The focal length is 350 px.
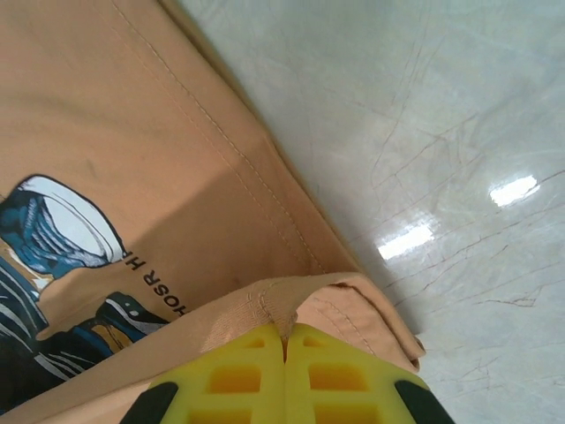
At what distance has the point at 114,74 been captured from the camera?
0.12m

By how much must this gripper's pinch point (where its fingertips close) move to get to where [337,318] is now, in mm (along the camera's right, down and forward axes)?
(22, 7, 44)

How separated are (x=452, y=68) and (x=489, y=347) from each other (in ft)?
0.39

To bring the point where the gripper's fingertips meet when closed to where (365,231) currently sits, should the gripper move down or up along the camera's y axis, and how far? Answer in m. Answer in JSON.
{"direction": "up", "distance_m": 0.028}

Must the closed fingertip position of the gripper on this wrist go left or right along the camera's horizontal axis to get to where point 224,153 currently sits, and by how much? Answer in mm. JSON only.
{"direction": "left", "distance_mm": 21}

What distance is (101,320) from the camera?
0.17 metres

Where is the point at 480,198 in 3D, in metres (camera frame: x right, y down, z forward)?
(0.070, -0.005, 0.118)

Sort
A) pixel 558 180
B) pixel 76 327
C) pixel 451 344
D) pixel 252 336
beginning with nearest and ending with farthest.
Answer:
1. pixel 252 336
2. pixel 558 180
3. pixel 451 344
4. pixel 76 327

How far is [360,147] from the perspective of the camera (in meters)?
0.12

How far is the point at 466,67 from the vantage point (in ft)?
0.33

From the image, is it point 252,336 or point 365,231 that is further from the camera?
point 365,231

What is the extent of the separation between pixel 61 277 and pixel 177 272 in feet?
0.20

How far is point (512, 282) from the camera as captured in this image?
0.13 metres

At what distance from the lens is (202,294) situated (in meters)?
0.15

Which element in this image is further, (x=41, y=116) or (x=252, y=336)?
(x=41, y=116)

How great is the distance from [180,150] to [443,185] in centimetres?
9.3

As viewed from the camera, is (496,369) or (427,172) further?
(496,369)

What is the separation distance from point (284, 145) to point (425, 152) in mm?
47

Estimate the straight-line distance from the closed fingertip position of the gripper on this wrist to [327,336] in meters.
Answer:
0.02

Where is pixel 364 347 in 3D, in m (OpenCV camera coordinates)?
(0.035, 0.056, 0.143)

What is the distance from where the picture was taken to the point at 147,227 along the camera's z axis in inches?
5.61

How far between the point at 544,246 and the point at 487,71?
6.7cm

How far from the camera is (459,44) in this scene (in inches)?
3.88

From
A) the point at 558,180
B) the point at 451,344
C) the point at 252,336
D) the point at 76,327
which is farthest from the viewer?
the point at 76,327

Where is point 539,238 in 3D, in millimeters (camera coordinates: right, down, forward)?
(93, 9, 122)

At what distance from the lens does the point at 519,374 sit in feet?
0.50

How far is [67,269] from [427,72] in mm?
167
